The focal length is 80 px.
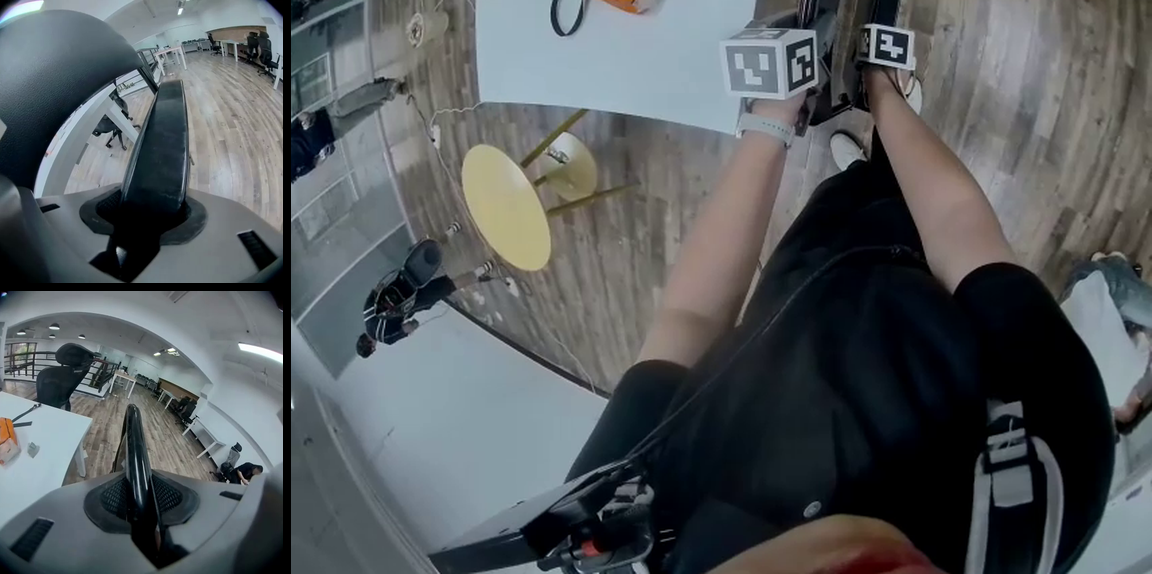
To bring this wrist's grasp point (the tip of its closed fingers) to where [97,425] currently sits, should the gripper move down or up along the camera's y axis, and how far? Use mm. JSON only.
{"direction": "up", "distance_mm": 172}

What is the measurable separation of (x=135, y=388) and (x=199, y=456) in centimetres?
496.4

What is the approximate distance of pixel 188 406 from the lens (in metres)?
2.970

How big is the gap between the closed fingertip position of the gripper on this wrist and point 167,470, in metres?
1.449

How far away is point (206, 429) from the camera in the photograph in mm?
1969

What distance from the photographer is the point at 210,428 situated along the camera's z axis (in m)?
2.569

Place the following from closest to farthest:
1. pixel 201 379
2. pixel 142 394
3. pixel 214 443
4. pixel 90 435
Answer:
1. pixel 90 435
2. pixel 214 443
3. pixel 201 379
4. pixel 142 394

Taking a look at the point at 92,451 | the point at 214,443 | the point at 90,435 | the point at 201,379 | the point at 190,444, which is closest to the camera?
the point at 92,451

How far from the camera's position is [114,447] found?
1.244 meters

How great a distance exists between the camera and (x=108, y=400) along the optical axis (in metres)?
2.232

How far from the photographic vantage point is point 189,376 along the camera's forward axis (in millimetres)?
3627

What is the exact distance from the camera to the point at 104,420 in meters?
1.564

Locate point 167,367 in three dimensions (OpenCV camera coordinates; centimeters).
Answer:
(206.1, -507.9, 534.3)

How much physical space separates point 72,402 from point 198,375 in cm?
515.4

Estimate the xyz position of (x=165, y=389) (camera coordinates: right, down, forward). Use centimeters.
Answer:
(169.9, -309.5, 540.6)

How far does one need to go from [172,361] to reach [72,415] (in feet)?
24.618

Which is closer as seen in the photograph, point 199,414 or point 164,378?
point 199,414

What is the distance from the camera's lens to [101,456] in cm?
103.6

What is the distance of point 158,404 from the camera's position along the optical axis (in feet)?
14.003

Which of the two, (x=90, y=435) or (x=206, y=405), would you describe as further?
(x=206, y=405)

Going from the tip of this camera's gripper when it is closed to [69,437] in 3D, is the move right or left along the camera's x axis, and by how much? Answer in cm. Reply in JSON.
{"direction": "left", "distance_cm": 28.3}

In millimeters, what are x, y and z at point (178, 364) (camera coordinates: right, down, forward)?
(2514, -4522, 4359)

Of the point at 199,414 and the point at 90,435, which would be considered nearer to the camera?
the point at 90,435

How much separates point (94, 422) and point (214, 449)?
3560 mm

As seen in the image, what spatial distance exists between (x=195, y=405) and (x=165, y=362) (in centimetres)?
478.6

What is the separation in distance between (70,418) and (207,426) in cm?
372.5

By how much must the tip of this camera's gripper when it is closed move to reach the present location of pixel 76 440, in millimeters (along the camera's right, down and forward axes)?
(-252, -14, 156)
